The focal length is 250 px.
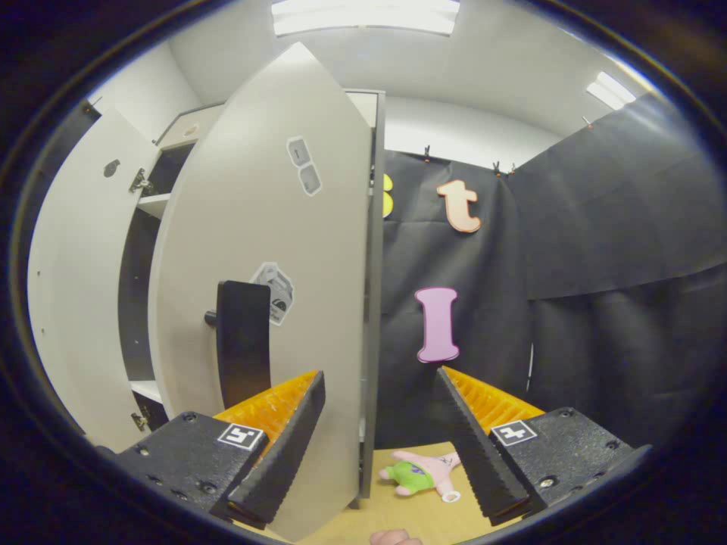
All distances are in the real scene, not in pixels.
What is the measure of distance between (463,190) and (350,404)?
3.103 ft

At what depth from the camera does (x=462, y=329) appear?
773 millimetres

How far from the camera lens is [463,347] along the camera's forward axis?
0.767m

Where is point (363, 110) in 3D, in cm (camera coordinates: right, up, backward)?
(-0.4, 33.5, -34.9)

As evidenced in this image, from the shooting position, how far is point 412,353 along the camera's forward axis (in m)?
0.751

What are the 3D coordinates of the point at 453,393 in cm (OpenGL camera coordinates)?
(4.7, -7.2, -10.6)

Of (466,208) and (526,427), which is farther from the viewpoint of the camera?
(466,208)

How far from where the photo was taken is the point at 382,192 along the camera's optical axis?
1.056ft

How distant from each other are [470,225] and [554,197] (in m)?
0.387

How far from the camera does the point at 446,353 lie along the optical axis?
29.05 inches

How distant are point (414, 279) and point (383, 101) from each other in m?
0.615

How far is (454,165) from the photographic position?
93.3 centimetres

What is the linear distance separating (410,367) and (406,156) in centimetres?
96.2

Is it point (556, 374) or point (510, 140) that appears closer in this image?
point (556, 374)

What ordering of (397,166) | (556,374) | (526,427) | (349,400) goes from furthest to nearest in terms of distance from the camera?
1. (397,166)
2. (556,374)
3. (349,400)
4. (526,427)

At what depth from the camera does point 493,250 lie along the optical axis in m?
0.841

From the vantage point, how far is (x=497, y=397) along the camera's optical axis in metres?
0.091

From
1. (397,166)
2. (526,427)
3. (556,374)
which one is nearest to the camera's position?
(526,427)

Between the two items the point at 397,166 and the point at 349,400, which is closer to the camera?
the point at 349,400

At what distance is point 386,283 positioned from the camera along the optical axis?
0.804 m

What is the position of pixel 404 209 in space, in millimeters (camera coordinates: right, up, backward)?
(152, 268, -868)

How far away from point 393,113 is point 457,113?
39.2cm

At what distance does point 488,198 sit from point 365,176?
80.5 centimetres
